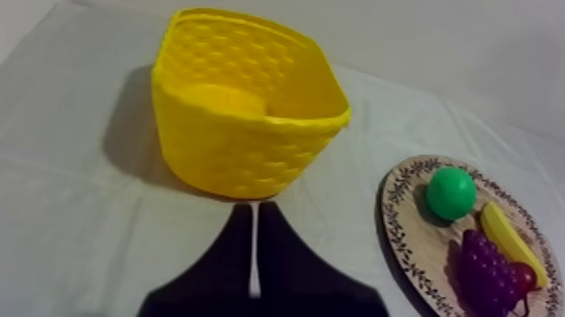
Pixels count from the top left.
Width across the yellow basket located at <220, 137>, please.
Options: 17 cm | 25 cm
17 cm
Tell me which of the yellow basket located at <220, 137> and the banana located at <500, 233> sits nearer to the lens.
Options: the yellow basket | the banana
the yellow basket
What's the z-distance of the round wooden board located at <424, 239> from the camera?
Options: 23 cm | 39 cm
39 cm
